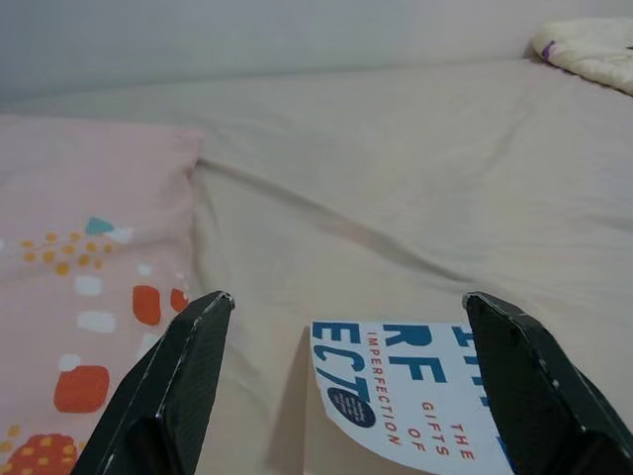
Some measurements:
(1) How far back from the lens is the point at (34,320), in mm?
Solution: around 239 millimetres
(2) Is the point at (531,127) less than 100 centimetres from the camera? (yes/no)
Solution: yes
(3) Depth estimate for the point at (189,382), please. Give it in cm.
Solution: around 7.9 centimetres
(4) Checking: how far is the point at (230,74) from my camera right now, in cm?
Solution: around 88.6 centimetres
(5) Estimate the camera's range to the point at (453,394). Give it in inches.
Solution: around 11.8 inches
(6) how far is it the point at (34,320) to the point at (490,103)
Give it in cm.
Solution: around 82.5 centimetres
